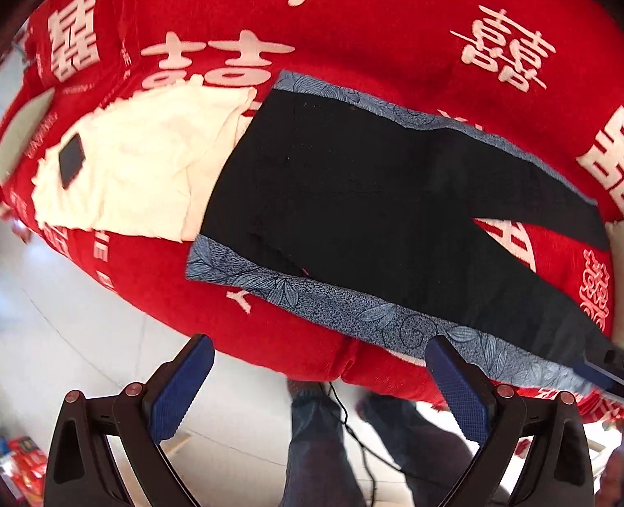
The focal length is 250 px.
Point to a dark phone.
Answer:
[71,161]

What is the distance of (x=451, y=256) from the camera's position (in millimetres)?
342

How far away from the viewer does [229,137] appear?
394mm

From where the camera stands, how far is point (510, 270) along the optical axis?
330 mm

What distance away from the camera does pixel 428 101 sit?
446mm

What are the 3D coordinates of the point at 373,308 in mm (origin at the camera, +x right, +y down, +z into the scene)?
(86, 77, 344)

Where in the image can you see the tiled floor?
[69,331]

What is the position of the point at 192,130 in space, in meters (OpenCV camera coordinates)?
(-0.217, -0.224, 0.386)

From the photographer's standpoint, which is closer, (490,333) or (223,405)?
(490,333)

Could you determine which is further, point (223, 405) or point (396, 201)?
point (223, 405)

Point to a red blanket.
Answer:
(378, 35)

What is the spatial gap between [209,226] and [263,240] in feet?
0.262

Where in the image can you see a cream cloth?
[143, 167]

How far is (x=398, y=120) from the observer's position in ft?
1.360

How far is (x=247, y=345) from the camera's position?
1.217 feet

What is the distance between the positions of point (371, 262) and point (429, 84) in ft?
1.367

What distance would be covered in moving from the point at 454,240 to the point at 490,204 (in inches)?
4.71

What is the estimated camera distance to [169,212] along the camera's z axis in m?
0.353

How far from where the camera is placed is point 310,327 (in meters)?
0.363

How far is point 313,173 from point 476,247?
28.1cm

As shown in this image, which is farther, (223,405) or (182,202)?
(223,405)
